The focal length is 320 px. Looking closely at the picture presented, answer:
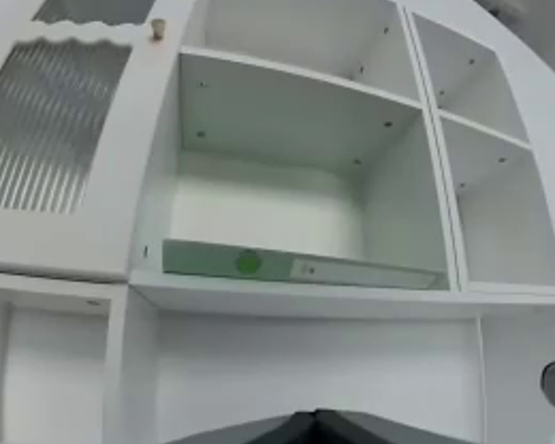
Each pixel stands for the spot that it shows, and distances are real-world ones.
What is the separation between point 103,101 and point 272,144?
32.9 cm

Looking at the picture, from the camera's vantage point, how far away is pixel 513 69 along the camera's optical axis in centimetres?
122.0

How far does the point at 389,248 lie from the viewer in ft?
1.856

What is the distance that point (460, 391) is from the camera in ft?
1.936

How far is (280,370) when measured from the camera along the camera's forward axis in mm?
544

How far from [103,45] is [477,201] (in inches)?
32.43

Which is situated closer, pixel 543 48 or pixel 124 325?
pixel 124 325

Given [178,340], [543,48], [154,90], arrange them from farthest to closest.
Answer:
[543,48], [178,340], [154,90]

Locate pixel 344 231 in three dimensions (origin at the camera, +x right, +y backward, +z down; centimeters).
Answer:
(14.2, -67.1, 1.9)

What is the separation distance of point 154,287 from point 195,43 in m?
0.469

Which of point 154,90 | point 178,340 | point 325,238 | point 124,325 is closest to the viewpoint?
point 124,325

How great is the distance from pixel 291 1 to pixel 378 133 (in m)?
0.376

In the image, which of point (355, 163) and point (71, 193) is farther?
point (355, 163)

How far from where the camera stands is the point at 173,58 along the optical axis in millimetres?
416

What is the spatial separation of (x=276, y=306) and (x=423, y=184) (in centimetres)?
30.2

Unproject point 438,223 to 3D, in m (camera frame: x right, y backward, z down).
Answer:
(0.236, -0.437, -0.002)

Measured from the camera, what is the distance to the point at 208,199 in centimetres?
63.5

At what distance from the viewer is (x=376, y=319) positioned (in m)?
0.617

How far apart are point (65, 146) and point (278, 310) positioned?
357 mm

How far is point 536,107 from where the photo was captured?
1151 mm

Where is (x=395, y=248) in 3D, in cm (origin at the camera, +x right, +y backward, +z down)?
(21.1, -54.8, 4.6)

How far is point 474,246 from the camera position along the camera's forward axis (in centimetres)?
70.5

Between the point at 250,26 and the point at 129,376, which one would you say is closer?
the point at 129,376
